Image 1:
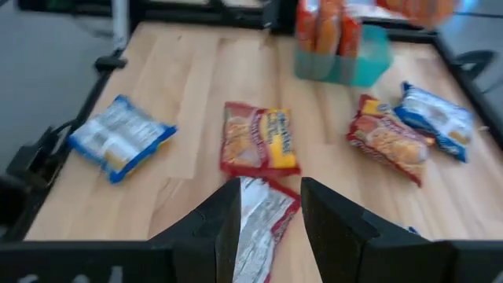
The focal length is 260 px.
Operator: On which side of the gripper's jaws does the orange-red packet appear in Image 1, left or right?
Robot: right
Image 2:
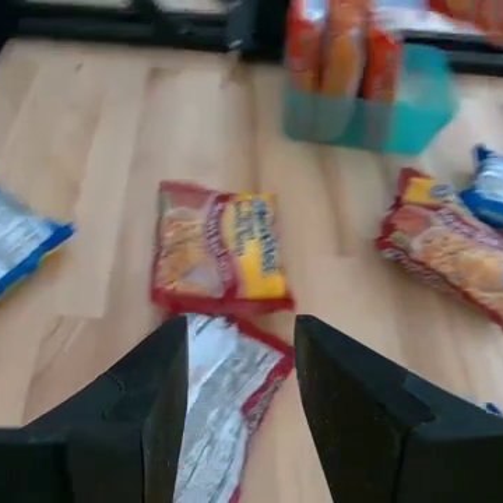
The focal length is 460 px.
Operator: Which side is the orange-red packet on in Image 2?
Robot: right
